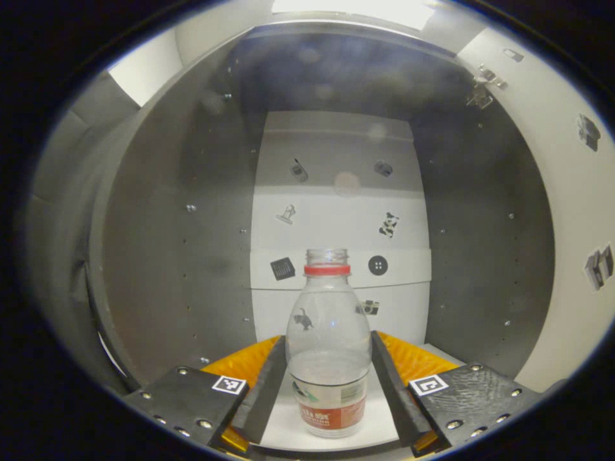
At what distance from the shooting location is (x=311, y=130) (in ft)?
1.432

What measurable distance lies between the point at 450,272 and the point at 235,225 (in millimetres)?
383

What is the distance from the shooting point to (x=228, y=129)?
0.746ft

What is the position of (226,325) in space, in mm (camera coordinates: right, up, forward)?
(-110, -140, 228)

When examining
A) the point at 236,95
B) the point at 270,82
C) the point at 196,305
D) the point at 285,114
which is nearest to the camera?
the point at 196,305

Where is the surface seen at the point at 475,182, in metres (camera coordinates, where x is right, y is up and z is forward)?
(0.264, 0.090, 0.237)

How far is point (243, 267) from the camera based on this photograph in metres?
0.330

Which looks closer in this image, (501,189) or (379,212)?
(501,189)

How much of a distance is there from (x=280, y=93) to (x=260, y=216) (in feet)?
1.034

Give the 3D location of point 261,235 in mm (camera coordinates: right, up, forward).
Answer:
(-89, -10, 384)

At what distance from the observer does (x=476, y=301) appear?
0.732ft

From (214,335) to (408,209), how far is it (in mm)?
428

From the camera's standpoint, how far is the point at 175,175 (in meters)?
0.137

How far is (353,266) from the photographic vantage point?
37.3cm

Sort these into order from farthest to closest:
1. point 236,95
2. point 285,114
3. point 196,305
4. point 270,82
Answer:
point 285,114, point 270,82, point 236,95, point 196,305

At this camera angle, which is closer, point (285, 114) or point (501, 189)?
point (501, 189)

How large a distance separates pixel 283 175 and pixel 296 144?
0.097 meters

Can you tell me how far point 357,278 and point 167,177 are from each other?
349mm

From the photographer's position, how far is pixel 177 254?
0.145 meters

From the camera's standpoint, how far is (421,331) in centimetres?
35.0

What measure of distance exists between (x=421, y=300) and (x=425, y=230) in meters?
0.172

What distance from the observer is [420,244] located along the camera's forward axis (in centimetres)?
38.1

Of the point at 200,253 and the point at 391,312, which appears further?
the point at 391,312
